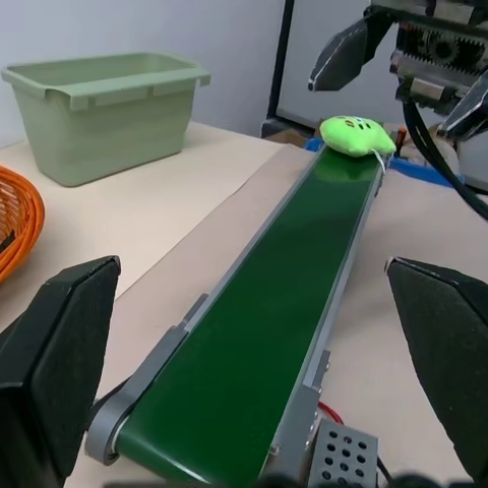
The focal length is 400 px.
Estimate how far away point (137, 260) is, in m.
0.445
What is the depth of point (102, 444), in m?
0.222
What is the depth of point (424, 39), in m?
0.206
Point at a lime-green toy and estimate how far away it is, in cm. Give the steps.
Location: (357, 135)
Endpoints: (322, 121), (394, 154)
Size in pixels = sqrt((394 - 322)**2 + (154 - 121)**2) = 79 px
True size ~ 12.4 cm
Depth = focal length * true size / size in pixels = 400 * 12.4 / 79 = 62.8 cm
